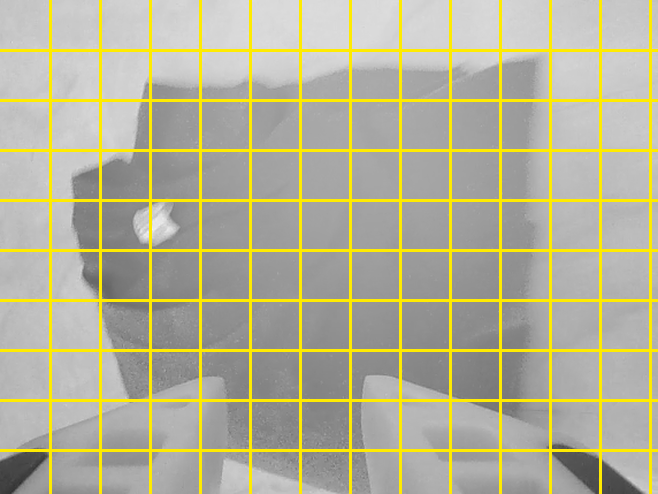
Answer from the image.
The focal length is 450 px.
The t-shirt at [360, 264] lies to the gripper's right.
